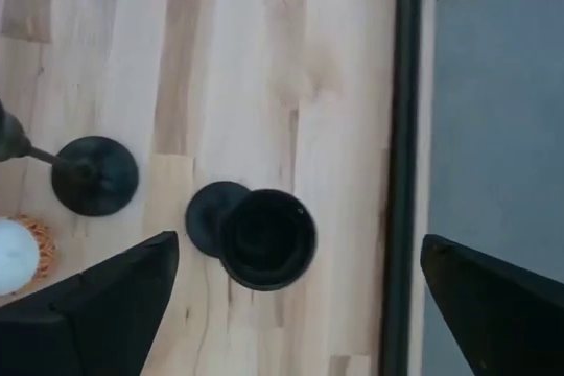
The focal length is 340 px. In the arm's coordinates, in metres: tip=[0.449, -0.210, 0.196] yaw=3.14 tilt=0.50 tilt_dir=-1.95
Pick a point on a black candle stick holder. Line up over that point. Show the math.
Black candle stick holder: at (250, 226)
Spot straight below the gripper: (301, 246)
Gap right in the image: about -0.017 m
Gap up in the image: about 0.006 m
Image right, in the arm's axes = (cos(yaw), sin(yaw)) = (cos(3.14), sin(3.14)) = (-1.000, 0.002)
Image up, in the arm's axes = (-sin(yaw), cos(yaw)) = (-0.002, -1.000)
Move = gap right * image right + gap up * image up = -0.017 * (-1.000, 0.002) + 0.006 * (-0.002, -1.000) = (0.017, -0.006) m
New position = tip + move = (0.449, -0.210) + (0.017, -0.006) = (0.466, -0.216) m
Length of the move = sqrt(0.017^2 + (-0.006)^2) = 0.018 m
Lined up to begin with (within 0.02 m)? 0.018 < 0.02, so yes
